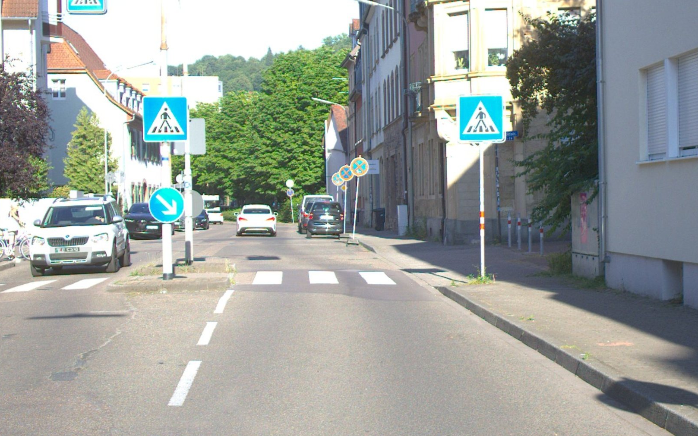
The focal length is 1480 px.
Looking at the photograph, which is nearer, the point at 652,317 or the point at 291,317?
the point at 652,317

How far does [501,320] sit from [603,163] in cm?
781

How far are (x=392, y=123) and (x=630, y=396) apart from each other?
62254mm

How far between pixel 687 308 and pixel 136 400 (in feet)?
30.5

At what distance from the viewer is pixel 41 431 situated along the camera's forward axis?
947 centimetres

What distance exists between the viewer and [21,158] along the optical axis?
59.4 metres

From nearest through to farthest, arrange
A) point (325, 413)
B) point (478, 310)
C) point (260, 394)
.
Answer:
point (325, 413), point (260, 394), point (478, 310)

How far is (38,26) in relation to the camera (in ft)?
212

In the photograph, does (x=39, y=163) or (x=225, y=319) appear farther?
(x=39, y=163)

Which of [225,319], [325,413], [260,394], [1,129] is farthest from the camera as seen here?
[1,129]

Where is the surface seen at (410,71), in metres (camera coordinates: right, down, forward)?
(2.57, -6.12, 61.98)

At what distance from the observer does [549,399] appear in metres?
11.3

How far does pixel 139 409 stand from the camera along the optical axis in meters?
10.7

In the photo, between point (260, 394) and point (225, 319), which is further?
point (225, 319)

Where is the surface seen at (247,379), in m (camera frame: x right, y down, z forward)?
(-0.87, 1.37, 12.67)

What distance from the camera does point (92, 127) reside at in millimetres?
77542

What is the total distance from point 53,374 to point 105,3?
18.8 m

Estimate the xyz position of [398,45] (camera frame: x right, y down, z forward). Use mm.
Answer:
(2336, -8060, 69590)

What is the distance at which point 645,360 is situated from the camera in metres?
12.8

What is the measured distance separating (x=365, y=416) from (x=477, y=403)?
1103 millimetres

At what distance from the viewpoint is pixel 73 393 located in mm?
11461

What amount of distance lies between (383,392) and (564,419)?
186cm

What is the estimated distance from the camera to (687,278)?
1916 centimetres
